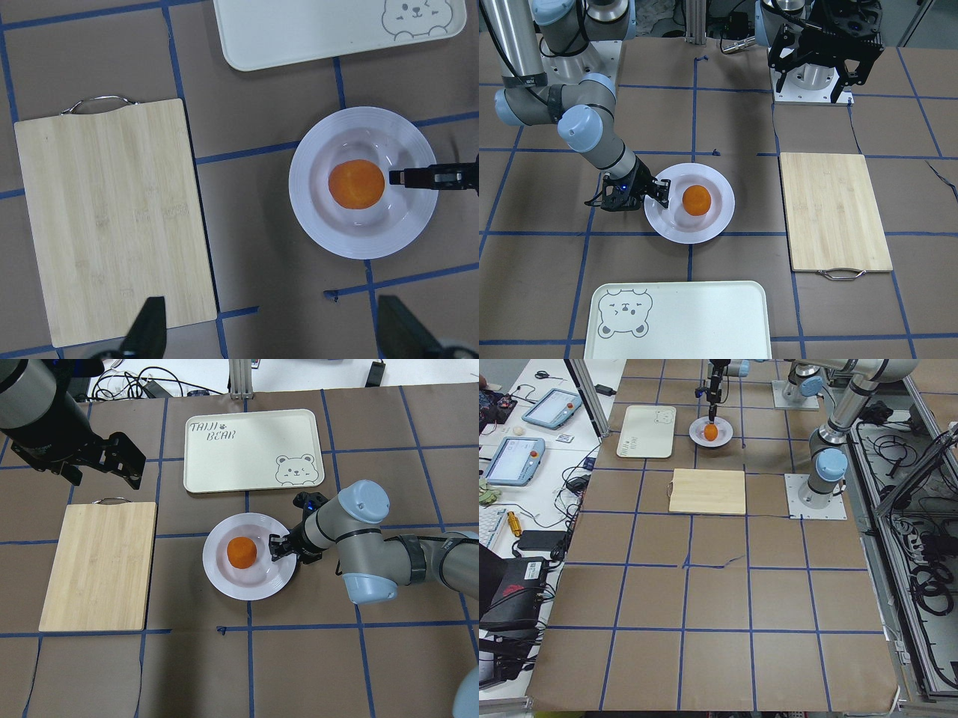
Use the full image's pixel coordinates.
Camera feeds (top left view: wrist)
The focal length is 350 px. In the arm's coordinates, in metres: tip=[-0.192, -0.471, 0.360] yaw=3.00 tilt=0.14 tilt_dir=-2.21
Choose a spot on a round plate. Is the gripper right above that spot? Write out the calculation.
Round plate: pixel (314, 216)
Spot straight below the gripper: (235, 222)
Error right in the picture ≈ 0.115 m
Error up in the picture ≈ 0.007 m
Picture right, in the arm's axes = (cos(yaw), sin(yaw)) = (cos(3.00), sin(3.00)) = (-0.990, 0.141)
Picture up, in the arm's axes = (-sin(yaw), cos(yaw)) = (-0.141, -0.990)
Move = error right * picture right + error up * picture up = 0.115 * (-0.990, 0.141) + 0.007 * (-0.141, -0.990) = (-0.115, 0.009) m
New position = tip + move = (-0.192, -0.471) + (-0.115, 0.009) = (-0.307, -0.462) m
Length of the move = sqrt((-0.115)^2 + 0.009^2) = 0.115 m
Lined up (within 0.02 m)? 0.115 >= 0.02, so no
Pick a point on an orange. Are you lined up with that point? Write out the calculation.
Orange: pixel (356, 184)
Spot straight below the gripper: (235, 222)
Error right in the picture ≈ 0.160 m
Error up in the picture ≈ 0.053 m
Picture right, in the arm's axes = (cos(yaw), sin(yaw)) = (cos(3.00), sin(3.00)) = (-0.990, 0.141)
Picture up, in the arm's axes = (-sin(yaw), cos(yaw)) = (-0.141, -0.990)
Move = error right * picture right + error up * picture up = 0.160 * (-0.990, 0.141) + 0.053 * (-0.141, -0.990) = (-0.166, -0.030) m
New position = tip + move = (-0.192, -0.471) + (-0.166, -0.030) = (-0.358, -0.501) m
Length of the move = sqrt((-0.166)^2 + (-0.030)^2) = 0.169 m
Lined up (within 0.02 m)? 0.169 >= 0.02, so no
